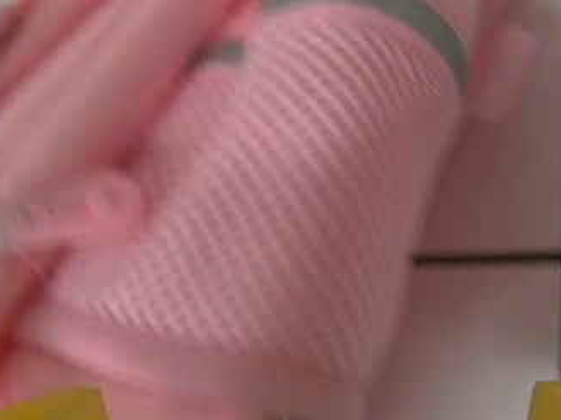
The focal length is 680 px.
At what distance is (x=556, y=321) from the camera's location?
0.182m

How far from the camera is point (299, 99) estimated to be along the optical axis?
13.4 cm

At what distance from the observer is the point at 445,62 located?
147 mm

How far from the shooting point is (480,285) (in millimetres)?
201

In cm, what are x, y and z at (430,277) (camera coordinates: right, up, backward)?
(4.8, -2.1, -21.5)

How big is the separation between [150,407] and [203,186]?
4.2 centimetres

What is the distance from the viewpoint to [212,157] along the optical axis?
0.137 meters

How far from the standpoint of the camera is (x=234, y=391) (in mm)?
117

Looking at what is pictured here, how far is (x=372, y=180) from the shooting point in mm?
132

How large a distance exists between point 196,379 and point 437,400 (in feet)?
0.347

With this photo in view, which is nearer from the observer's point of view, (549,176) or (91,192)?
(91,192)

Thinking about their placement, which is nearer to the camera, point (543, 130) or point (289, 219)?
point (289, 219)

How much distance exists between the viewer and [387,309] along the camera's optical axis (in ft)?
0.435

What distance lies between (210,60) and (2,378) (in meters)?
0.087

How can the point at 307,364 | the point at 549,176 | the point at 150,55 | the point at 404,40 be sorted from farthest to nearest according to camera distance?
the point at 549,176 > the point at 150,55 > the point at 404,40 > the point at 307,364

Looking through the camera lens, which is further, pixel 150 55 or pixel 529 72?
pixel 529 72

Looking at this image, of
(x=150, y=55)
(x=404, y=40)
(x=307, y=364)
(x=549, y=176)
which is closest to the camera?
(x=307, y=364)

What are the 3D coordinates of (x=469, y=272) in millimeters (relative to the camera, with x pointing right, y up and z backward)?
(58, -19, -205)

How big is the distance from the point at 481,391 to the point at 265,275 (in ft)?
0.325

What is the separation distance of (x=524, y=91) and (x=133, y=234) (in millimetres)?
137

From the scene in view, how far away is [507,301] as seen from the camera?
0.636ft

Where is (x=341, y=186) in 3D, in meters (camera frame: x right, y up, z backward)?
(0.012, 0.005, -0.129)

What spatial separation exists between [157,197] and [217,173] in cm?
1.6
